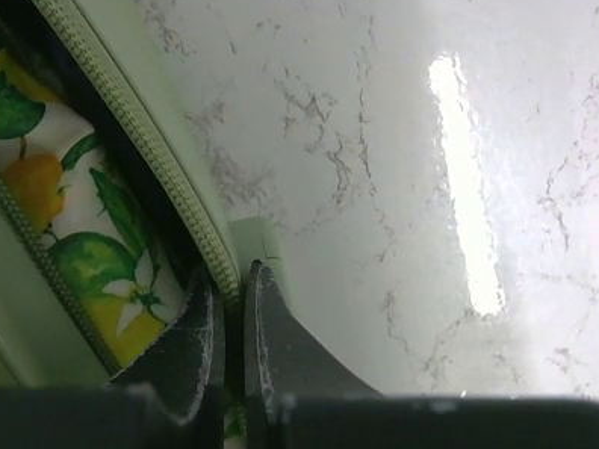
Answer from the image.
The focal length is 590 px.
**Question:** What is the distance between the camera and the point at (x=366, y=0)? Answer in a sentence.
**Answer:** It's roughly 19.8 centimeters from the lens.

**Question:** Say whether the point at (x=363, y=186) is located less than 13 centimeters from the camera that shot this. Return a boolean.
**Answer:** false

**Question:** Depth estimate for the point at (x=593, y=366), please. Tell me briefly.
**Answer:** 24.6 centimeters, roughly.

**Question:** Is the gap between the camera and the point at (x=150, y=216) smaller than 20 centimeters? Return a boolean.
**Answer:** true

